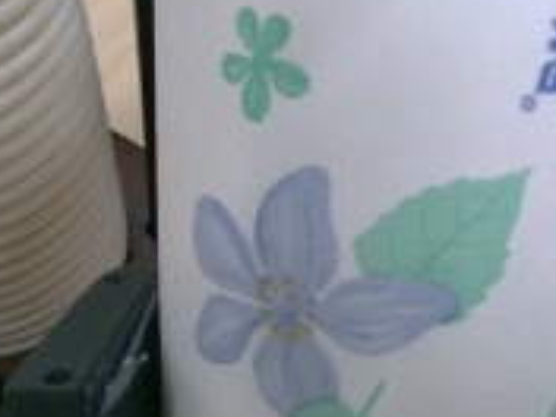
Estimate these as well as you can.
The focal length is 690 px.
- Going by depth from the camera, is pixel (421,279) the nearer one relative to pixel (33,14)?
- yes
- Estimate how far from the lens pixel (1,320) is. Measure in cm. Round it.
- Maybe 17 cm.
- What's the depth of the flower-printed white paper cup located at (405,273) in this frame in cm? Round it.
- Close to 5 cm.
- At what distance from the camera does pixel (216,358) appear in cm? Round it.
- Roughly 6 cm.
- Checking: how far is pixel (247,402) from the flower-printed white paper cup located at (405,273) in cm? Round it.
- Straight line: 2 cm.
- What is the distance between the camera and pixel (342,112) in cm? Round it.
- About 5 cm.
